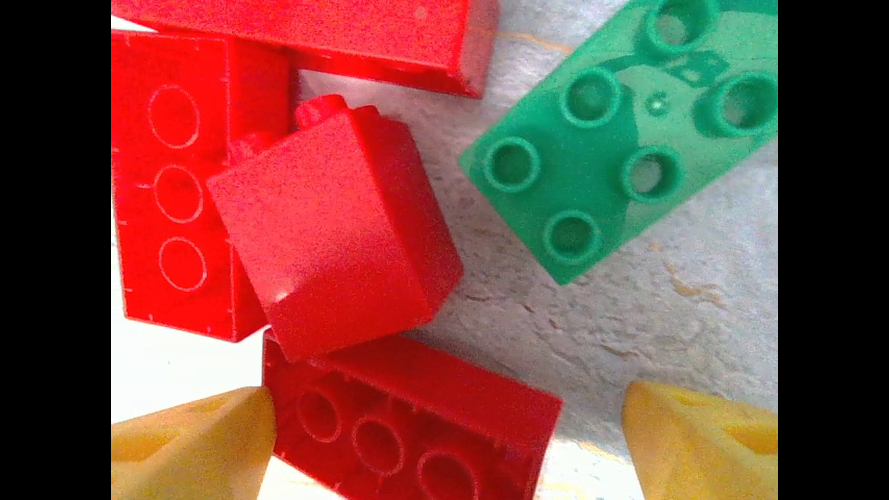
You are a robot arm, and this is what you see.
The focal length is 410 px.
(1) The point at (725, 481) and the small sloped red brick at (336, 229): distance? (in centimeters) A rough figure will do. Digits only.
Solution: 7
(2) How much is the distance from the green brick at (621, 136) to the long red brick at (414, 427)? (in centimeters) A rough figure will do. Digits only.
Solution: 7
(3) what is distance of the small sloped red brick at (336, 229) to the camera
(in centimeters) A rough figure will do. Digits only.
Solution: 7
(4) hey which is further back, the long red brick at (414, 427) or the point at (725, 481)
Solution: long red brick at (414, 427)
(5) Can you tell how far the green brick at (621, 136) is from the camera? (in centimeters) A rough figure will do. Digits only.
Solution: 7
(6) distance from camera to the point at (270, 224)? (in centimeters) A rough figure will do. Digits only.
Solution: 7
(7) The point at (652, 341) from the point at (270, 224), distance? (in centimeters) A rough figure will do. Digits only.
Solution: 9
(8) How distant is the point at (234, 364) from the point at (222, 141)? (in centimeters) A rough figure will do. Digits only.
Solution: 7
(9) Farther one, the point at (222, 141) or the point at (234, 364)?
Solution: point at (234, 364)
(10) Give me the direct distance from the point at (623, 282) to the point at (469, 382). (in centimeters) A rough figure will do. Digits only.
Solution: 4
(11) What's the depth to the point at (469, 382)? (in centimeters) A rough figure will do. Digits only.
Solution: 9
